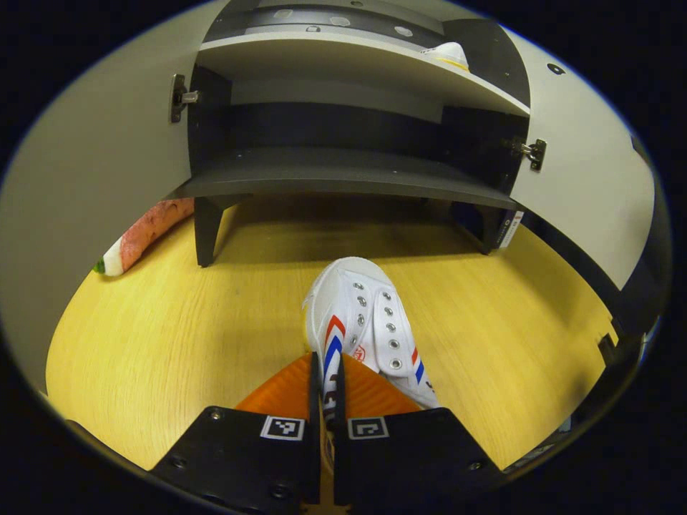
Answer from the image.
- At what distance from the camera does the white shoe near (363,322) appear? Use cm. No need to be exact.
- It's 16 centimetres away.
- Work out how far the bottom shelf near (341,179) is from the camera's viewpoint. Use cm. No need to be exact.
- The camera is 24 centimetres from the bottom shelf near (341,179).
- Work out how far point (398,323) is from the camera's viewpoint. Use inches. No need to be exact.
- 7 inches or so.
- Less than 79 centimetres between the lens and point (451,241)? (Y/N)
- Y
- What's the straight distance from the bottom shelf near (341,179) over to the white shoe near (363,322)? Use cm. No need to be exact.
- Estimated: 17 centimetres.
